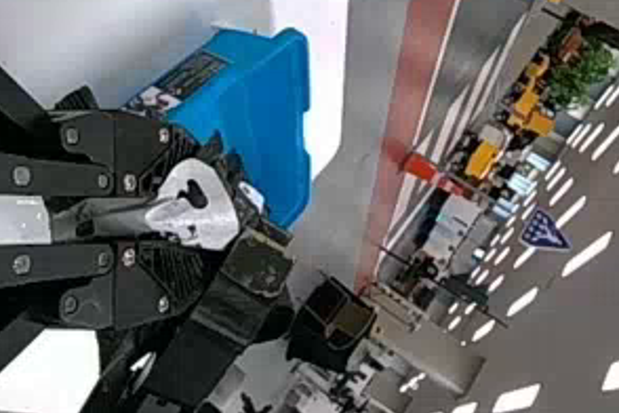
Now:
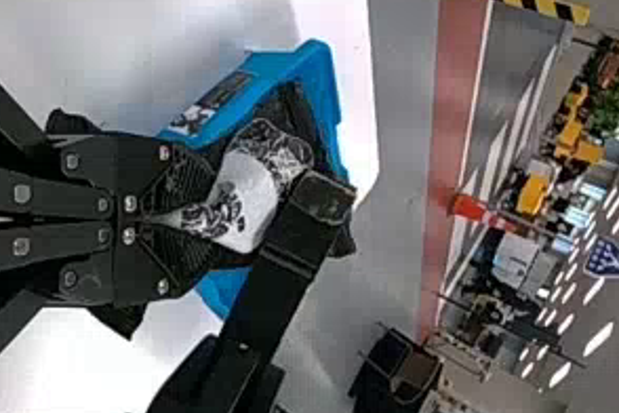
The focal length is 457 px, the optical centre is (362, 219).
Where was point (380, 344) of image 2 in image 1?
[318, 291]
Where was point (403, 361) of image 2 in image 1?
[339, 309]
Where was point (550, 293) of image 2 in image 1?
[485, 254]
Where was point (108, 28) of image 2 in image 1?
[58, 1]
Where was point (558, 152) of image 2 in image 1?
[512, 121]
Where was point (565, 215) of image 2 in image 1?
[509, 182]
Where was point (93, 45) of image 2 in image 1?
[40, 20]
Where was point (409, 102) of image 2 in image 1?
[374, 55]
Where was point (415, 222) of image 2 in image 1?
[366, 176]
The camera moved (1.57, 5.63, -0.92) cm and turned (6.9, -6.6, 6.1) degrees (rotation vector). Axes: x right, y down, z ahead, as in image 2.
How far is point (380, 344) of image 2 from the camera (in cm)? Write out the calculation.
In image 1: (318, 291)
Lens distortion: small
Corrected for the turn = (318, 291) rotated by (-6.9, 6.6, -6.1) degrees = (381, 350)
Disparity in y = 350 - 344 = 6 px, too small to triangulate
Depth by eye ≈ 464.6 cm
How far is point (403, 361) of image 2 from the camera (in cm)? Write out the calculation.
In image 1: (339, 309)
Lens distortion: small
Corrected for the turn = (339, 309) rotated by (-6.9, 6.6, -6.1) degrees = (405, 367)
Disparity in y = 367 - 361 = 6 px, too small to triangulate
Depth by eye ≈ 435.0 cm
